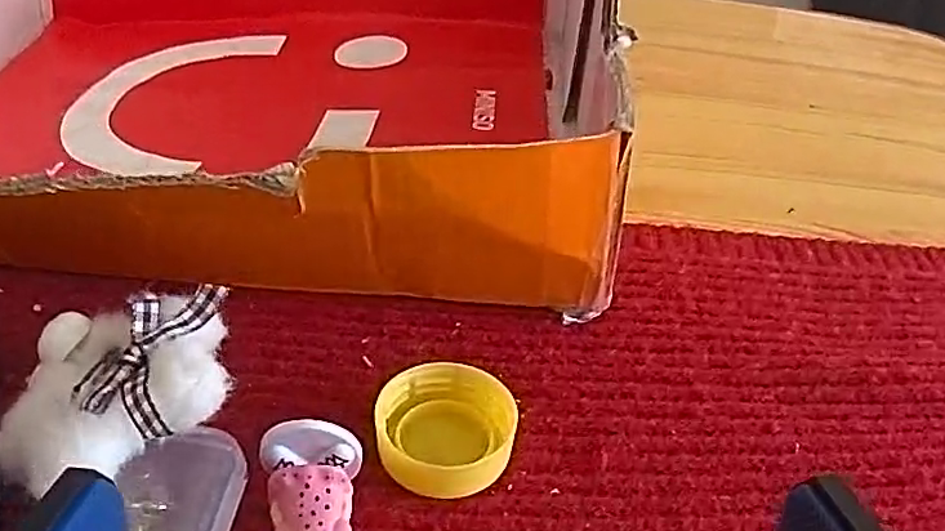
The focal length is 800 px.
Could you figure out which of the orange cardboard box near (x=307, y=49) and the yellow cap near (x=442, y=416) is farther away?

Of the orange cardboard box near (x=307, y=49) and the yellow cap near (x=442, y=416), the more remote from the camera is the orange cardboard box.

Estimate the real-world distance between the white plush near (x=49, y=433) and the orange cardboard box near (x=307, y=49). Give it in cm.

The real-world distance between the white plush near (x=49, y=433) and the orange cardboard box near (x=307, y=49) is approximately 24.5 centimetres.

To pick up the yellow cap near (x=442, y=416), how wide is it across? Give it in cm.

The true width of the yellow cap near (x=442, y=416) is 3.1 centimetres.

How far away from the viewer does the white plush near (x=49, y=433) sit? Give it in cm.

Along the camera's viewing axis, the white plush near (x=49, y=433) is 13.5 centimetres out.

